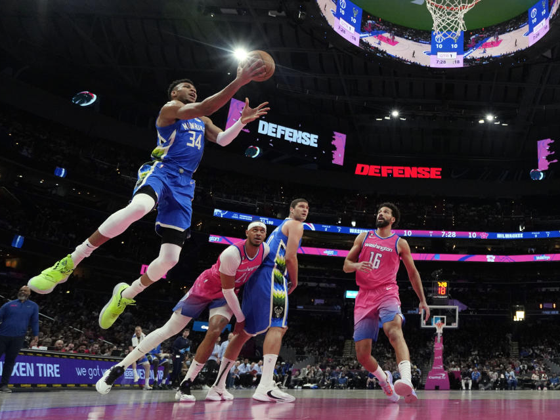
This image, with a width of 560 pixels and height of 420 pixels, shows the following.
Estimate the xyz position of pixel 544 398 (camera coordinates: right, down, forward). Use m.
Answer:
(4.61, 3.28, 9.20)

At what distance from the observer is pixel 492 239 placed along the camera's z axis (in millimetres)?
36027

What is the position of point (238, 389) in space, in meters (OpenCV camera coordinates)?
(-1.27, 5.49, 16.14)

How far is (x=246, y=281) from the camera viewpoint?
5.83m

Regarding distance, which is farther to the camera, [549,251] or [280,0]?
[549,251]

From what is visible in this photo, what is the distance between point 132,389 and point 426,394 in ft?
19.8

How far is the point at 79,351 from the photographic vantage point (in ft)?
49.4

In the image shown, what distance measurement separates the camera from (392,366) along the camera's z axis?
2723 centimetres

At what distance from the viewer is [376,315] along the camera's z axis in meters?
6.29

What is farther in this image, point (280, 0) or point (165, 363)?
point (280, 0)

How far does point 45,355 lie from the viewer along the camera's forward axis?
31.2ft

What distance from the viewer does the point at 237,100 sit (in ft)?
98.1

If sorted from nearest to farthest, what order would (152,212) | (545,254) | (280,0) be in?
1. (280,0)
2. (152,212)
3. (545,254)

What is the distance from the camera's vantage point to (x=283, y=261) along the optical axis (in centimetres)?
600

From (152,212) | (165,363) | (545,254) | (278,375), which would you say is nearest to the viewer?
(165,363)

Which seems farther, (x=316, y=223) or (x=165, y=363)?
(x=316, y=223)

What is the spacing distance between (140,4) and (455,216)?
25688 millimetres

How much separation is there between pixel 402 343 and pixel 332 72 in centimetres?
2231

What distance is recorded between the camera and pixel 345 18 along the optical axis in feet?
62.6

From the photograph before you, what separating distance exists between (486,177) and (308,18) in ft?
82.4

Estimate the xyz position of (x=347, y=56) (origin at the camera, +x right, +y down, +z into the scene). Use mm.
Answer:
(3147, -7135, 24568)

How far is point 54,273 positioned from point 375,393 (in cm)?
926

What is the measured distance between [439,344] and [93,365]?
14841 mm
